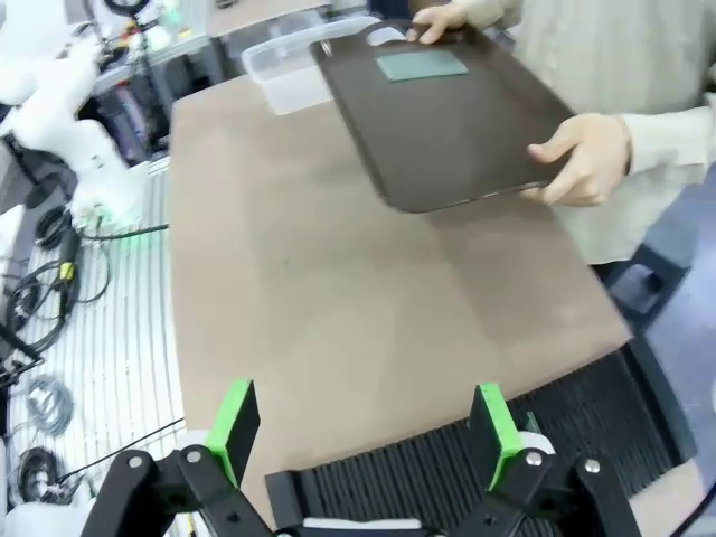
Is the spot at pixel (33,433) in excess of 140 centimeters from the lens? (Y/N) N
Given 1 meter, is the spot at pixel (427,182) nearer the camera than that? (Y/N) Y
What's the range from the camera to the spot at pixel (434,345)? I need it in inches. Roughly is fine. About 19 inches
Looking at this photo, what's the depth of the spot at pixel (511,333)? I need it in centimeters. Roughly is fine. About 48 centimeters
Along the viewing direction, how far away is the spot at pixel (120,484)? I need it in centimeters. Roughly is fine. About 8 centimeters
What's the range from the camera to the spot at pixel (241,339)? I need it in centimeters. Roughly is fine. About 52 centimeters
